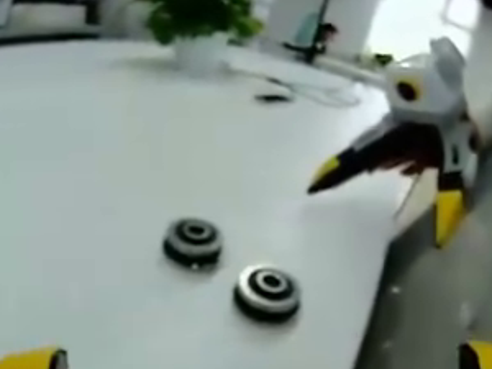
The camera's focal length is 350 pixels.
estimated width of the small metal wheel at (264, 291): 4 cm
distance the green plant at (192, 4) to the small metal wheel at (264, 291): 81 cm
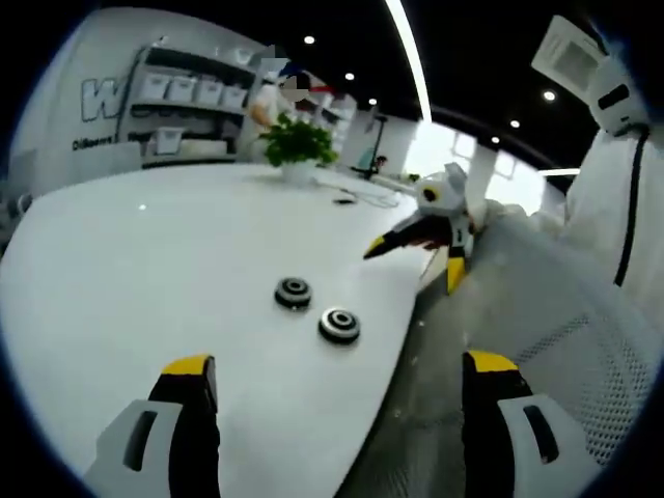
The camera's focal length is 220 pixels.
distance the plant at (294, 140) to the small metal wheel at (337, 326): 81 cm
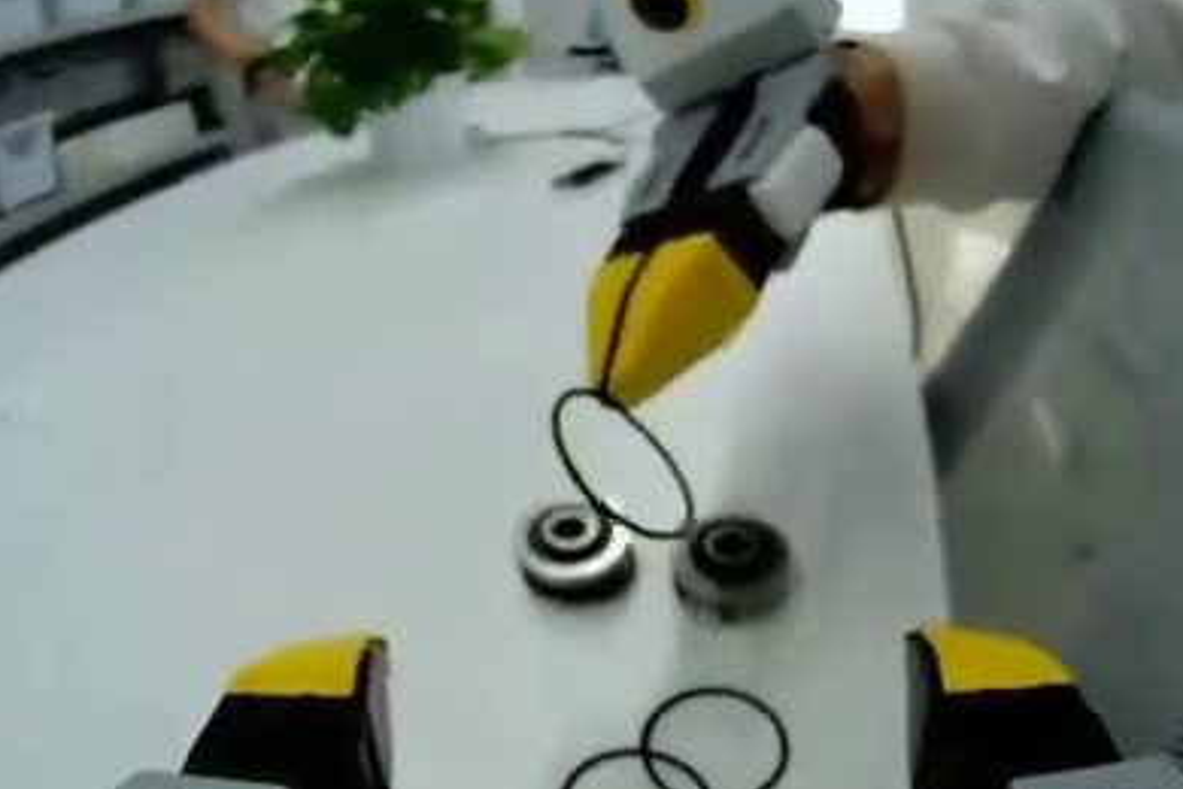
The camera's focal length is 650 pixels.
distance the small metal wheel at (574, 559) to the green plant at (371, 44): 74 cm
